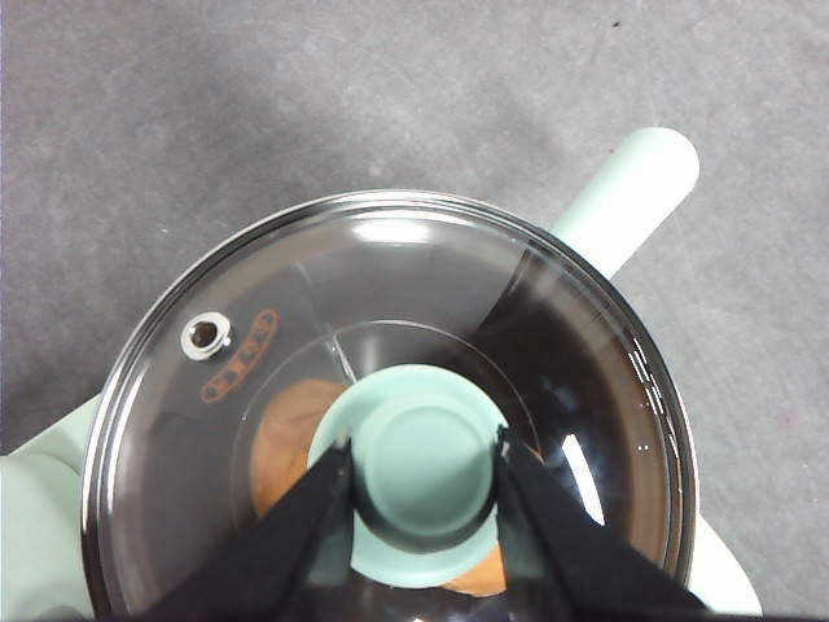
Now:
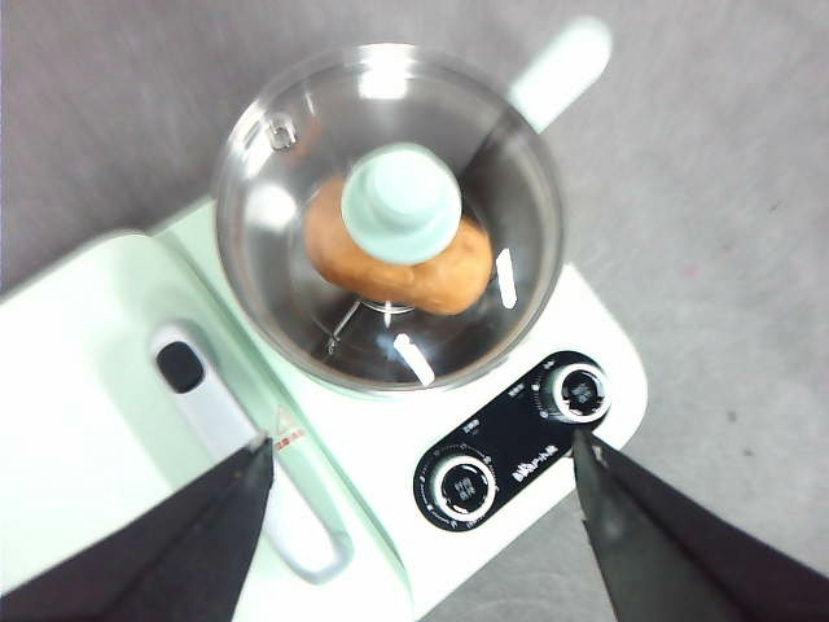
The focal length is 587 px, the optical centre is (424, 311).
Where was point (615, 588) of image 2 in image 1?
on the gripper
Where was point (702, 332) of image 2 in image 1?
[811, 504]
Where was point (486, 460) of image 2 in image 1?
out of view
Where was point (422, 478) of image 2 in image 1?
out of view
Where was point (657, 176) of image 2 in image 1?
[732, 293]
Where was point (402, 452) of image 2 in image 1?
out of view
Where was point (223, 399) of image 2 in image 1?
out of view
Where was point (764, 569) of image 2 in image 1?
on the gripper
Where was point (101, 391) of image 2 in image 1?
out of view
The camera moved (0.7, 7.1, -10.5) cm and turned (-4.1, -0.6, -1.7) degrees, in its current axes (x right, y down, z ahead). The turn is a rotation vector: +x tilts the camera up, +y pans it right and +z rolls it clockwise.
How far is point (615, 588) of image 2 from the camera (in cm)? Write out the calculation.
In image 1: it moves with the camera, so can't triangulate
Estimated depth ≈ 10.2 cm
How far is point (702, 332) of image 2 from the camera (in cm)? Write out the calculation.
In image 1: (811, 504)
Lens distortion: small
With the camera's turn undone = (811, 504) rotated by (4.1, 0.6, 1.7) degrees = (806, 471)
Shift in y = 471 - 332 = 139 px
Pixels from centre = 471 - 311 = 160 px
Depth = (focal length * move down - pixels from centre * move ahead) / shift = (587 * 7.1 - 160 * (-10.5)) / 139 = (4167.7 - (-1680)) / 139 = 5847.7 / 139 = 42.1 cm
